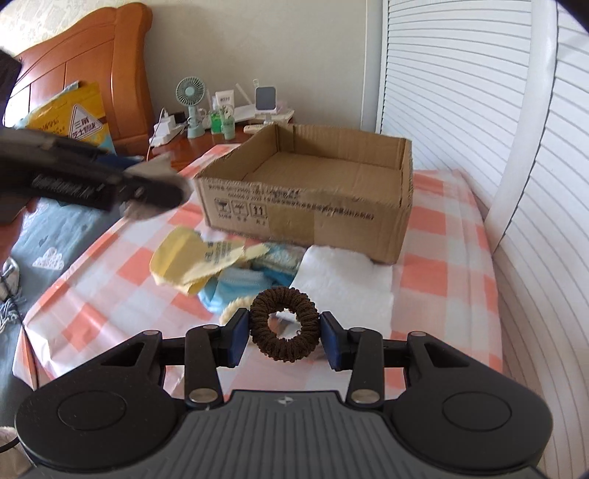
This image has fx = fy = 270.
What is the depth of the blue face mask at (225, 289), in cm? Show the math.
True size ≈ 6.8 cm
Opposite edges: (201, 302), (261, 271)
Size in the image = sqrt((261 - 201)^2 + (302 - 271)^2) = 68 px
Depth = focal length * true size / size in the image = 270 * 6.8 / 68 = 27.0 cm
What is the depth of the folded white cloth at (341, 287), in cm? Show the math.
True size ≈ 9.6 cm
Opposite edges: (296, 275), (393, 301)
Size in the image = sqrt((393 - 296)^2 + (301 - 275)^2) = 100 px
Depth = focal length * true size / size in the image = 270 * 9.6 / 100 = 25.9 cm
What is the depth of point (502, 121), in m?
0.309
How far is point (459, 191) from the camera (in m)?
0.413
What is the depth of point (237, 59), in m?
0.821
